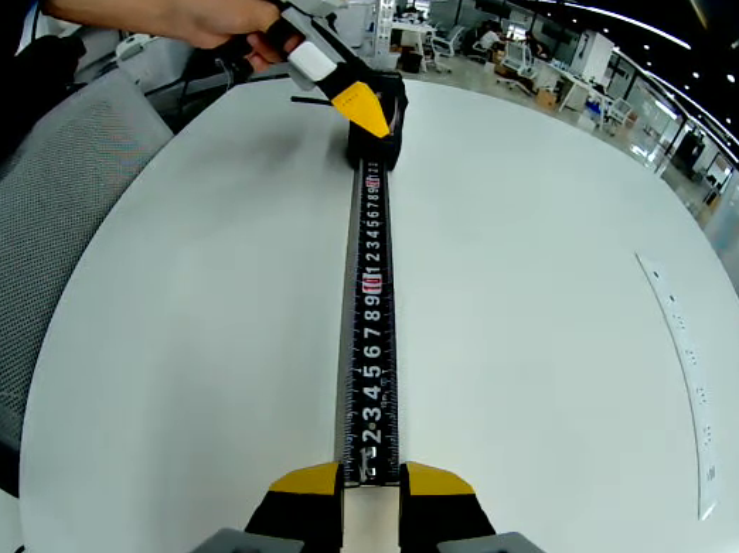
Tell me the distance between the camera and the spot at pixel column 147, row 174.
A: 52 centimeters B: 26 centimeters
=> B
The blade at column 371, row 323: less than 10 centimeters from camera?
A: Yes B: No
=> B
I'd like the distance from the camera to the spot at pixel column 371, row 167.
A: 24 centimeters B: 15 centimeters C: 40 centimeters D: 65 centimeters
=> A
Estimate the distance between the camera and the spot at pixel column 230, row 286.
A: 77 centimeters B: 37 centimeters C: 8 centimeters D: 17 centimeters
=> D
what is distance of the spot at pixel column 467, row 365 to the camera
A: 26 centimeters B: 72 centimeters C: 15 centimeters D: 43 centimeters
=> C
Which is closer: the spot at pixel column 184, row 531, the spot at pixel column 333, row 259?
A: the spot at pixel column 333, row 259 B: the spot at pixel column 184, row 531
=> B
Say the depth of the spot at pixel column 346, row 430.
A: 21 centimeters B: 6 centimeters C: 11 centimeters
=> C
